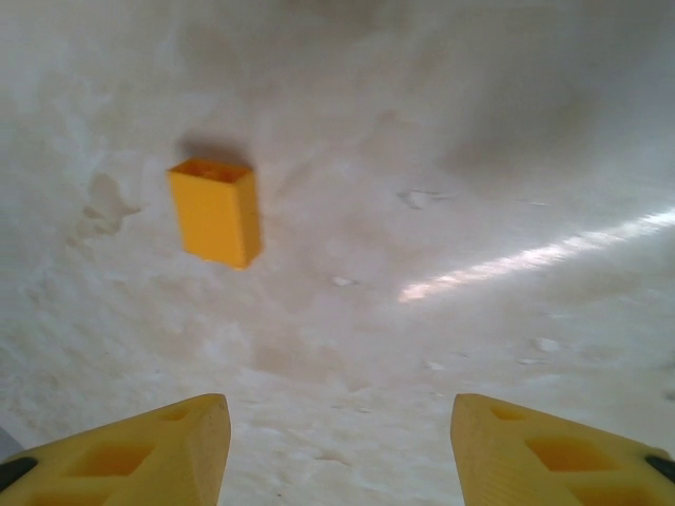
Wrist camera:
Quick check: is the loose yellow brick at (216,211) narrow enough for fingers that open to 20 millimetres? Yes or no? -> No.
Please say which way the loose yellow brick at (216,211) must be moved horizontally for it to be centred in this photo. -> Right.
